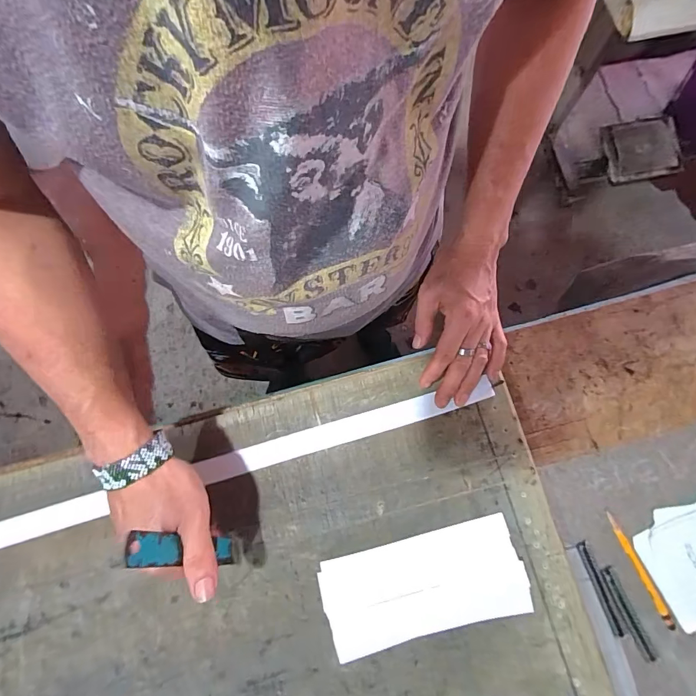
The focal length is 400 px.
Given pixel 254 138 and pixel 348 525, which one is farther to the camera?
pixel 348 525

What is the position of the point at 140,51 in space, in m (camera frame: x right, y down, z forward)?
(-0.081, -0.116, 0.157)

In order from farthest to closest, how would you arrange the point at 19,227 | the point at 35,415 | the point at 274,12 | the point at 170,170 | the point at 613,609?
the point at 35,415 → the point at 613,609 → the point at 19,227 → the point at 170,170 → the point at 274,12

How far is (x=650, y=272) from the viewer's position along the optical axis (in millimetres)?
634

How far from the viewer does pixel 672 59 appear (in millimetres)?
1354

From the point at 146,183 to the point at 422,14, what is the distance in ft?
0.548

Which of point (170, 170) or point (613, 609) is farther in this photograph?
point (613, 609)

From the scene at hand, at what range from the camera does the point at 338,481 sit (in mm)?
421

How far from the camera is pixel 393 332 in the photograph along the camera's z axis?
128.0cm

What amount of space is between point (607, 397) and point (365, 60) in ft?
1.444

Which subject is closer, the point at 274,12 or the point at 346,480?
the point at 274,12

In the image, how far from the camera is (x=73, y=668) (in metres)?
0.392

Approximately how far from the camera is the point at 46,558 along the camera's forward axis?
417 millimetres

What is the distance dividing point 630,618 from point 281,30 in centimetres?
55.8

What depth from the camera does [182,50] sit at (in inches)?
5.94

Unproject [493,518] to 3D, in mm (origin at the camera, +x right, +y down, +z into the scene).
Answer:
(149, 175, 406)

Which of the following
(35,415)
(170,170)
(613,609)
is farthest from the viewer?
(35,415)

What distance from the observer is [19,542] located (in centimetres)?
42.4

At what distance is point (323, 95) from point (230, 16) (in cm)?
4.5

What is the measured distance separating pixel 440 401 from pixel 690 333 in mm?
312

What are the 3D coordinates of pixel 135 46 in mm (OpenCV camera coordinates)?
(-82, -117, 155)

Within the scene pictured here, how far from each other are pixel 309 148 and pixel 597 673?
51.1 centimetres

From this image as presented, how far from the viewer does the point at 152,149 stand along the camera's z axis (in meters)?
0.199
